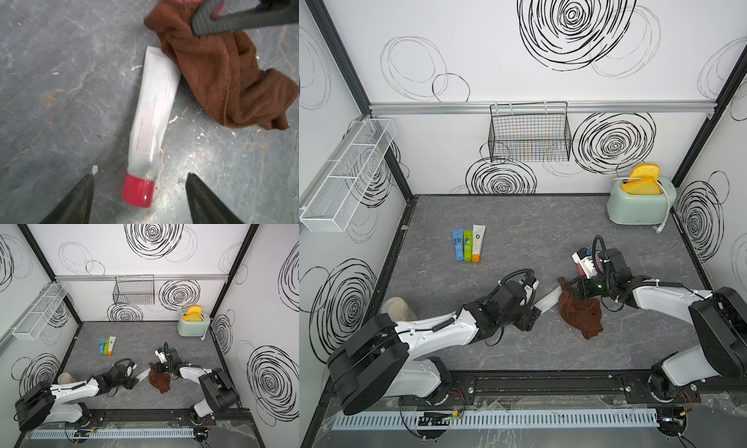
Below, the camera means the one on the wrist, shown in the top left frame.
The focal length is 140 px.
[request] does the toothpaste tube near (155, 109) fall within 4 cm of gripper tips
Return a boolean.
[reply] false
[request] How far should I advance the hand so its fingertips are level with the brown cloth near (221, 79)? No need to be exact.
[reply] About 0.06 m.
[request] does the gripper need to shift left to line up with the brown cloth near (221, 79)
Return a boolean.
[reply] false
